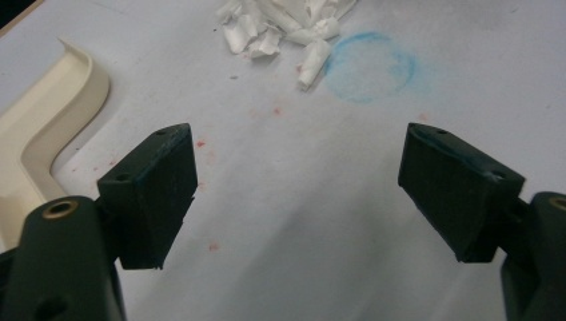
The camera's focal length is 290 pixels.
<question>Compared to pixel (228, 300), how much farther from the lens is pixel (236, 147)? Tell me briefly.</question>
<answer>0.04 m, approximately.</answer>
<question>So which is further, the scraps at (280, 26) or pixel (370, 92)? Answer in a sentence.</question>
<answer>It would be the scraps at (280, 26).</answer>
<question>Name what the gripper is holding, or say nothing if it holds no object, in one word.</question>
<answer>Nothing</answer>
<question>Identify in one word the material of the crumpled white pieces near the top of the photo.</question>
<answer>Paper</answer>
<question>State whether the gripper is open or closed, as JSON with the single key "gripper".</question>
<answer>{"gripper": "open"}</answer>
<question>Pixel (186, 80) — depth? Tell me briefly.</question>
<answer>Depth: 0.19 m.</answer>
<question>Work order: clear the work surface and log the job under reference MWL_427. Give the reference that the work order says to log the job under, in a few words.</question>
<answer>MWL_427</answer>
